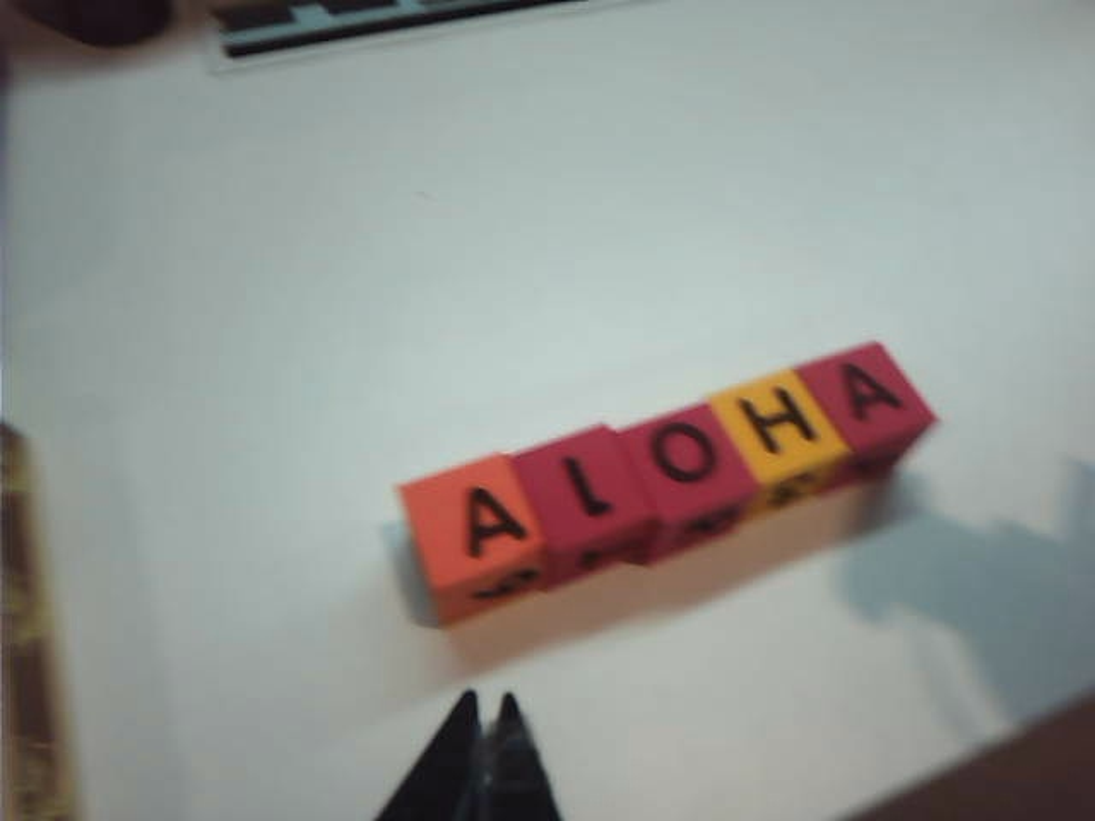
Q1. In the robot's view, is the red block at <579, 483> narrower than 91 mm? (yes/no)
A1. yes

Q2. In the photo, is the yellow block at <793, 448> right or left of the red block at <579, 483>?
A2. right

Q3. Is the orange block at <469, 512> narrow enough for fingers limited to a 40 mm opening? (yes/no)
A3. no

Q4. To get the orange block at <469, 512> over to the yellow block at <793, 448>, would it have to go right or left in the image?
A4. right

